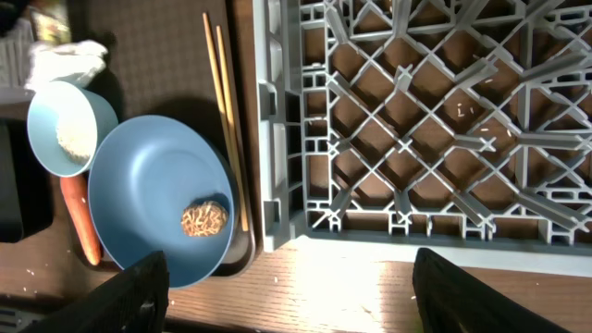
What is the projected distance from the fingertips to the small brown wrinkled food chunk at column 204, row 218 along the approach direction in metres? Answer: 0.220
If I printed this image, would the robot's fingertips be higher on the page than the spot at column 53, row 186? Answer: no
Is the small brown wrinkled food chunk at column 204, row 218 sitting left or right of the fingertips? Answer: left
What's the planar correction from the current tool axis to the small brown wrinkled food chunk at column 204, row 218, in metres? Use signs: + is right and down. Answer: -0.105, 0.132
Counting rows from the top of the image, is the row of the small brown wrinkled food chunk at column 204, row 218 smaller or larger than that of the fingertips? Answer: smaller
